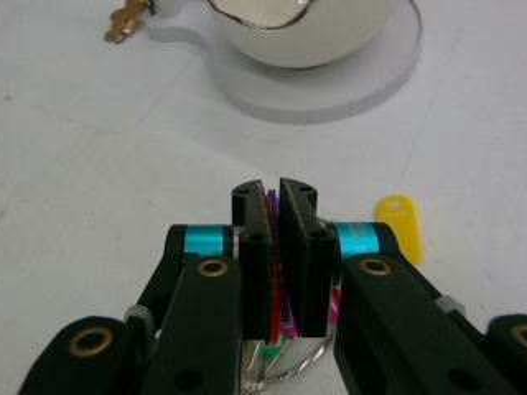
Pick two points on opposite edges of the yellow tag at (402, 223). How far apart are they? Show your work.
True size ≈ 3.2 cm
Edges: (385, 200), (419, 244)
Size in the image = √((419 − 385)² + (244 − 200)²) = 56 px
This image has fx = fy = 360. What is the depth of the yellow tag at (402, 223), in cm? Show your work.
Depth = focal length × true size / size in the image = 360 × 3.2 / 56 = 20.6 cm
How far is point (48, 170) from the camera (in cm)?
29.6
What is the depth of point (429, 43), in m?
0.272
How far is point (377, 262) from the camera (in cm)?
7.1
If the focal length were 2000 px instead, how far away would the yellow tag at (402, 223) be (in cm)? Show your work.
Depth = focal length × true size / size in the image = 2000 × 3.2 / 56 = 114.3 cm
